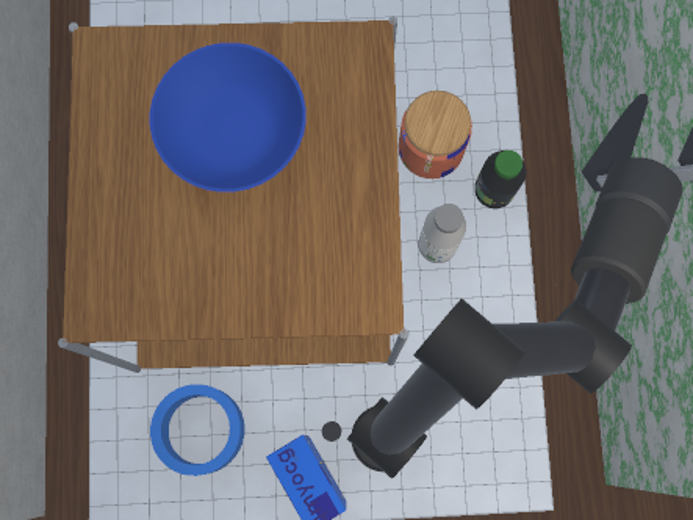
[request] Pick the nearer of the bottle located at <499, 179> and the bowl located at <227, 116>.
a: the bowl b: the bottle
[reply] a
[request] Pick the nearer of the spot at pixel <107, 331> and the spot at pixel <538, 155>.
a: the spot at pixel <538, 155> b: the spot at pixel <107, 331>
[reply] b
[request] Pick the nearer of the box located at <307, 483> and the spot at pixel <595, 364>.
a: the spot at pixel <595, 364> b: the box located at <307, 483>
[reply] a
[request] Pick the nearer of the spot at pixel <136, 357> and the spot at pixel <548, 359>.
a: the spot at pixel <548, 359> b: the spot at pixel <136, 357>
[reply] a
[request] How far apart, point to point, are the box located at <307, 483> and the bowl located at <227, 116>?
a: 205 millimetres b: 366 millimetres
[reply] b
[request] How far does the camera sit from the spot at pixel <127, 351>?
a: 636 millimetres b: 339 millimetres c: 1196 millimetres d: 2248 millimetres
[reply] c
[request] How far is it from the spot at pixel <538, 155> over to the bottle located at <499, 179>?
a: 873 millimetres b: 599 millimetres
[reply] a
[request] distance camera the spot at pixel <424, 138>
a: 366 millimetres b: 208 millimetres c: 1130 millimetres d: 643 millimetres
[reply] c
